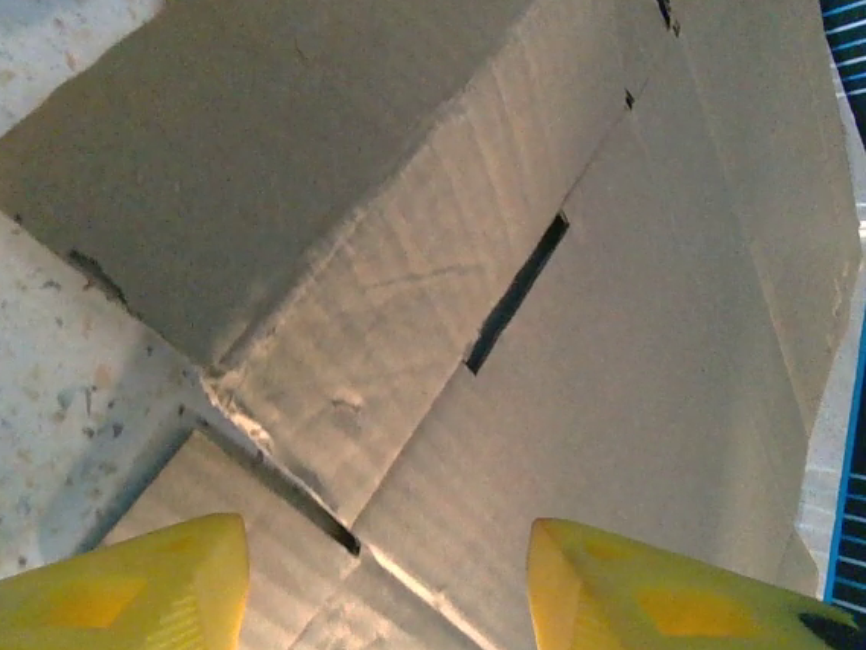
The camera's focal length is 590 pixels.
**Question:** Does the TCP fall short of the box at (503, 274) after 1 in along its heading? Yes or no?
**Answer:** Yes

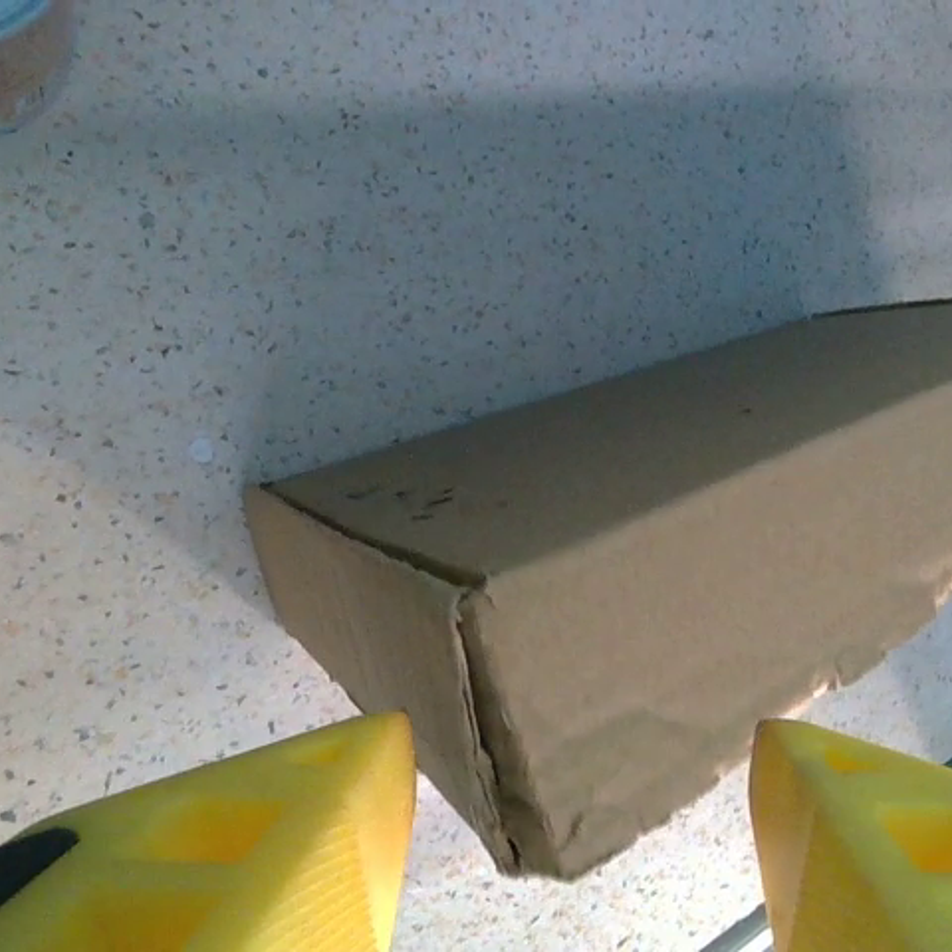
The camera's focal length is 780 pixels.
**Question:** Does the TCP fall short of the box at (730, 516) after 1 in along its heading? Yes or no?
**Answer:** Yes

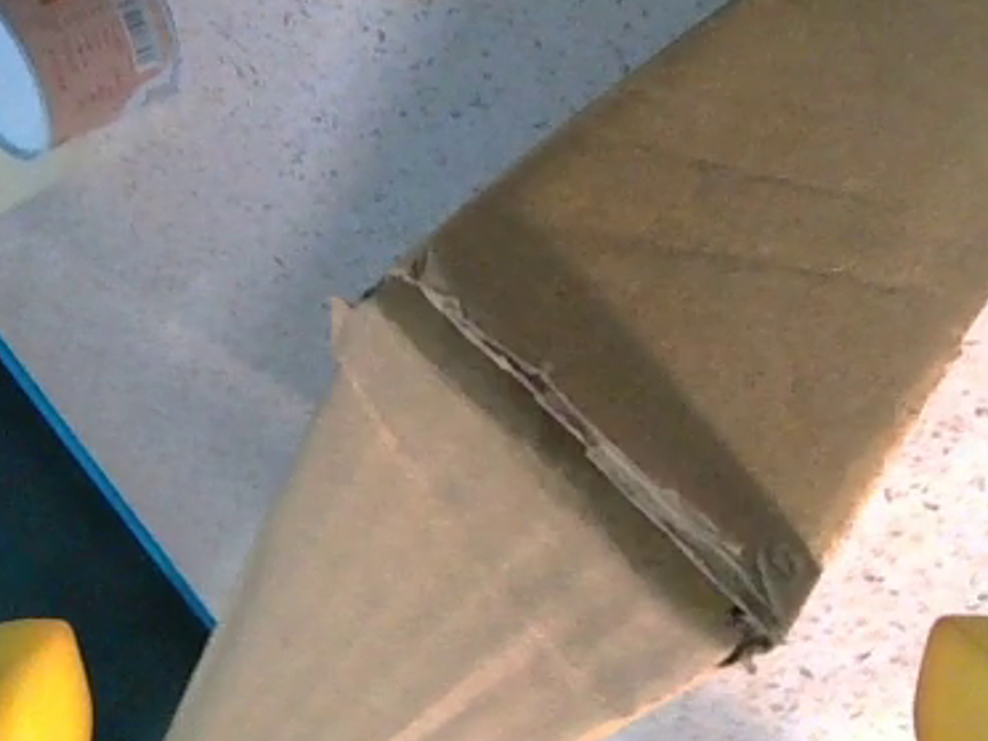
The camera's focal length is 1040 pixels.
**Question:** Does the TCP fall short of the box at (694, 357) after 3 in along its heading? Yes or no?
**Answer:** No

